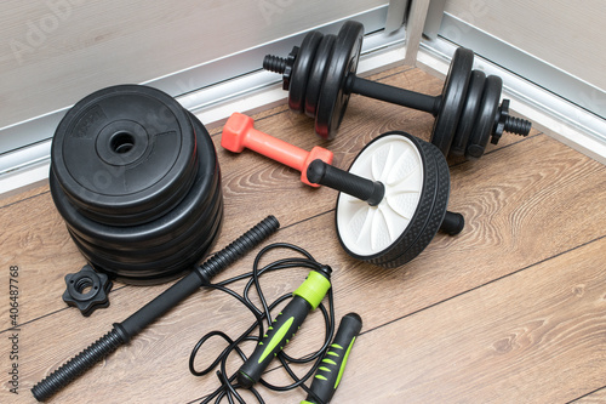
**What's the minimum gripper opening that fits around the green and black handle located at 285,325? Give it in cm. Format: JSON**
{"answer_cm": 3.0}

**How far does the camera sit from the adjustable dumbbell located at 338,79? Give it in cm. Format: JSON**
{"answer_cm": 106.3}

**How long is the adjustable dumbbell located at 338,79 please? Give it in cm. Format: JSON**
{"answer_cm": 35.7}

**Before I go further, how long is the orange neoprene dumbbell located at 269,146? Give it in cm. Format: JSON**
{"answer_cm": 15.5}

